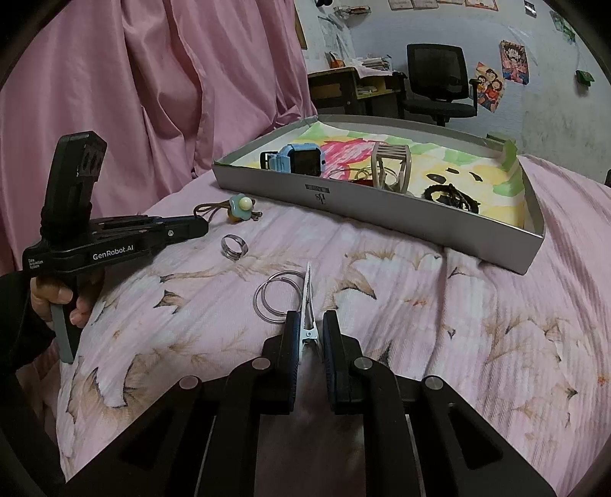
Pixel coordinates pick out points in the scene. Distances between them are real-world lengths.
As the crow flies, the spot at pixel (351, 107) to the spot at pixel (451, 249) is 95.4 centimeters.
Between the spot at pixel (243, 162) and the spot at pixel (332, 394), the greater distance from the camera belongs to the spot at pixel (243, 162).
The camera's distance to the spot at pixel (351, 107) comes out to 84.5 centimeters.
